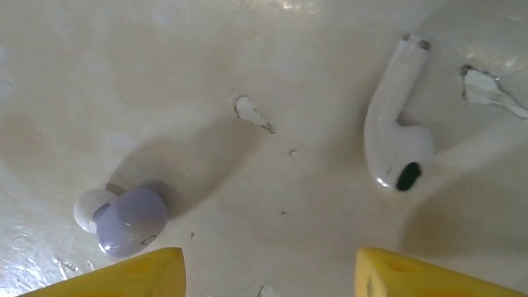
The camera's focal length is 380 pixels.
**In image coordinates where y increases downward, which object has the smaller y value: the white earbud located at 399,151 or the whitish earbud located at 126,222?
Options: the white earbud | the whitish earbud**
the white earbud

**In 'from the camera, the white earbud located at 399,151 is on the ___ of the whitish earbud located at 126,222', which option is incorrect, right or left?
Options: right | left**
left

**After rotating the image a quarter turn to the left, would the whitish earbud located at 126,222 sit below or above the white earbud located at 399,151?
Options: below | above**
below

